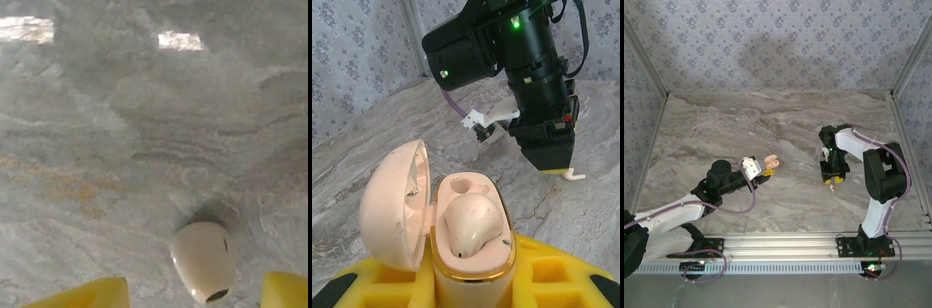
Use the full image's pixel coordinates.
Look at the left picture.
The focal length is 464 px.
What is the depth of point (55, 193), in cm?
10.6
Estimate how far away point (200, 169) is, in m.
0.101
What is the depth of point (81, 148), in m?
0.097
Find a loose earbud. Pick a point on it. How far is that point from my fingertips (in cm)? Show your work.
Where the fingertips would meet: pixel (196, 296), depth ≈ 9.3 cm
Loose earbud: pixel (202, 261), depth ≈ 10.5 cm
Ahead = object depth − fingertip depth = 10.5 − 9.3 = 1.2 cm
Right of the fingertips ≈ 0.1 cm
Down from the fingertips ≈ -0.4 cm
Total distance = √(ahead² + right² + down²) = √(1.2² + 0.1² + (-0.4)²) = 1.3 cm
